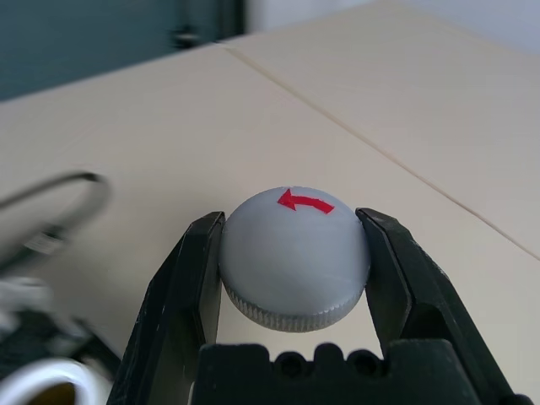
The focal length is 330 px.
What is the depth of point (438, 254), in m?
0.384
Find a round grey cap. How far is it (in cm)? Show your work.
Position in the image: (294, 252)
Opposite edges: (220, 259), (369, 259)
Apparent size = 369 - 220 = 149 px
Physical size: about 4.8 cm
Depth = focal length * physical size / apparent size = 330 * 4.8 / 149 = 10.6 cm
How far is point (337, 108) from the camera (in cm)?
58.9
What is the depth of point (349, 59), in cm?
72.9
